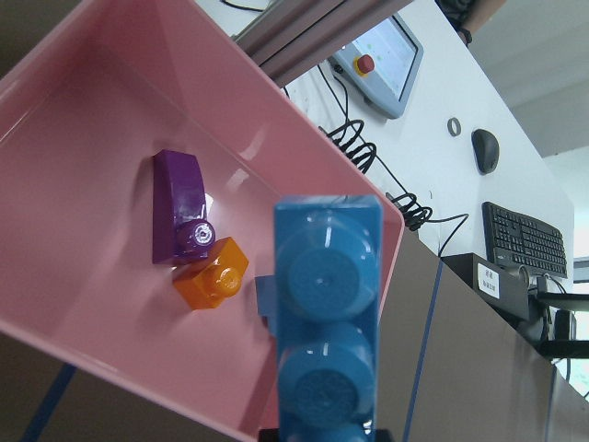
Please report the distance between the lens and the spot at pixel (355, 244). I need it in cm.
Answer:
11.4
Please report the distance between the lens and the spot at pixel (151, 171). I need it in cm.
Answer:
37.0
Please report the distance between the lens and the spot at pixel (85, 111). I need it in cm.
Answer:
34.2
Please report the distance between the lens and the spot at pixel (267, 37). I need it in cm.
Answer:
38.3
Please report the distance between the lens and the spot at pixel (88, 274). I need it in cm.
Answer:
32.3
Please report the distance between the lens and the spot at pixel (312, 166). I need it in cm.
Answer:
40.8
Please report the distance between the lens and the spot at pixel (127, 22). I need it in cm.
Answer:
33.5
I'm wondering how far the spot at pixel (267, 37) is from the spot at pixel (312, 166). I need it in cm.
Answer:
12.2
